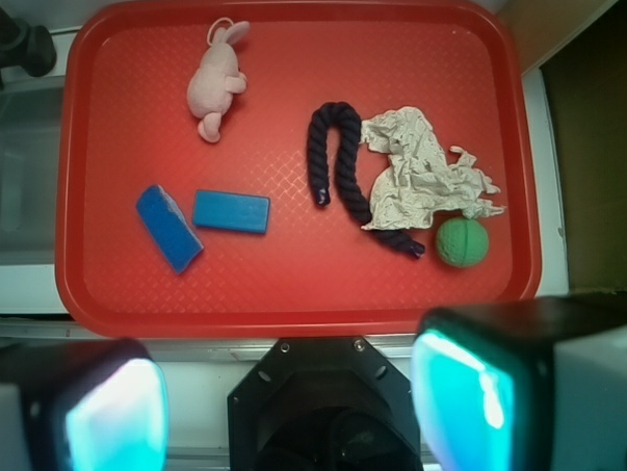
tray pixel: (287, 281)
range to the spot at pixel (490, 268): 0.305 meters
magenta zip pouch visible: 0
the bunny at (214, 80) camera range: 0.274 meters
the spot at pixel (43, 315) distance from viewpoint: 0.272 meters
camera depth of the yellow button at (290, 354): Yellow button not visible
